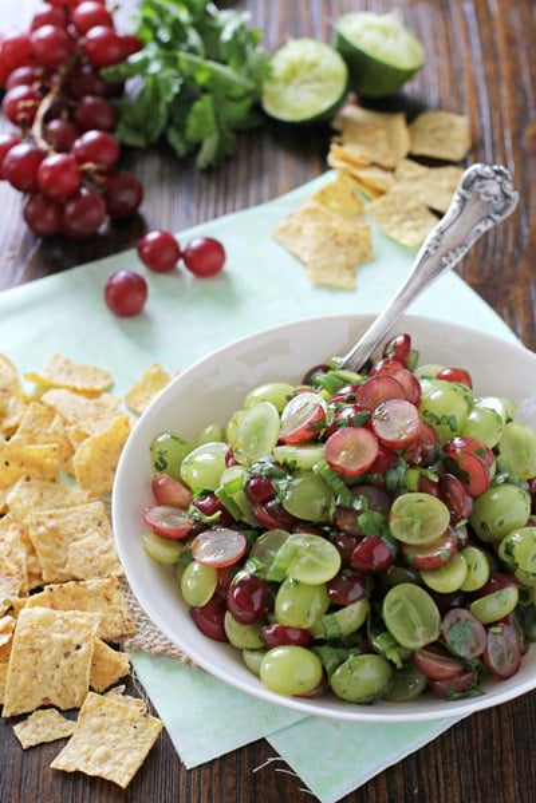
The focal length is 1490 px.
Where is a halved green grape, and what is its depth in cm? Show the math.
Location: (308, 558)
Endpoints: (280, 549), (339, 568)
Span in pixels = √((339 − 280)² + (568 − 549)²) = 62 px
Real span ≈ 2.2 cm
Depth = focal length × real span ÷ span in pixels = 1490 × 2.2 ÷ 62 = 52.9 cm
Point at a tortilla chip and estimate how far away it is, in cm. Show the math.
Location: (109, 740)
Endpoints: (54, 768), (154, 718)
Span in pixels = √((154 − 54)² + (768 − 718)²) = 112 px
Real span ≈ 4.3 cm
Depth = focal length × real span ÷ span in pixels = 1490 × 4.3 ÷ 112 = 57.2 cm
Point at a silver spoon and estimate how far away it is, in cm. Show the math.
Location: (445, 248)
Endpoints: (346, 368), (507, 170)
Span in pixels = √((507 − 346)² + (368 − 170)²) = 255 px
Real span ≈ 10.8 cm
Depth = focal length × real span ÷ span in pixels = 1490 × 10.8 ÷ 255 = 63.1 cm
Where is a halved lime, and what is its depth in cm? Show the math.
Location: (377, 51)
Endpoints: (345, 14), (404, 82)
Span in pixels = √((404 − 345)² + (82 − 14)²) = 90 px
Real span ≈ 5.0 cm
Depth = focal length × real span ÷ span in pixels = 1490 × 5.0 ÷ 90 = 82.8 cm
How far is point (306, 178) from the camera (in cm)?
81.4
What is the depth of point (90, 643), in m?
0.59
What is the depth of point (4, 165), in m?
0.75
